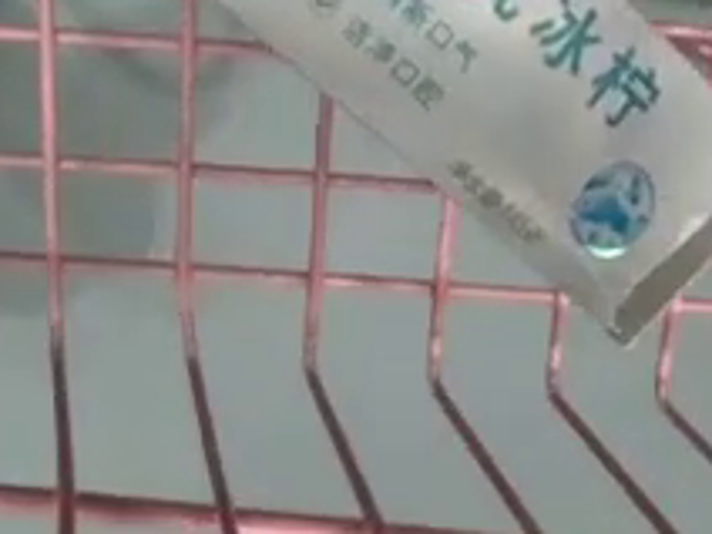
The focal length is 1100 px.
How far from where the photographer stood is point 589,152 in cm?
16.2

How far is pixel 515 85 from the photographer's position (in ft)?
0.510

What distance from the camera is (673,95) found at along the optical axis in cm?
16.1

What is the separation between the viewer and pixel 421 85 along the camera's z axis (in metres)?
0.154

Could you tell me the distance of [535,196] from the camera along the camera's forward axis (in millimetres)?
163

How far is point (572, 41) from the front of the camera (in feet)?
0.505
